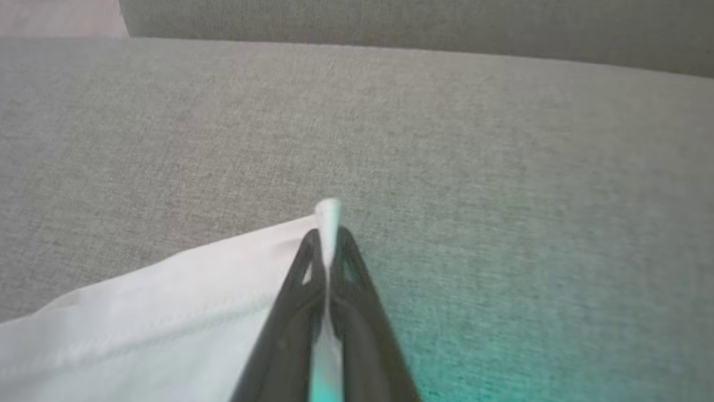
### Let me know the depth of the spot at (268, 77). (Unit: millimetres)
142

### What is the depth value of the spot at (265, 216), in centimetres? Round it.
11

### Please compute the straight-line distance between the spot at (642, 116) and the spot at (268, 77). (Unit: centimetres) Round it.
14

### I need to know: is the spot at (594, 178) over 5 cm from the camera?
yes

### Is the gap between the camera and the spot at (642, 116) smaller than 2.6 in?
no

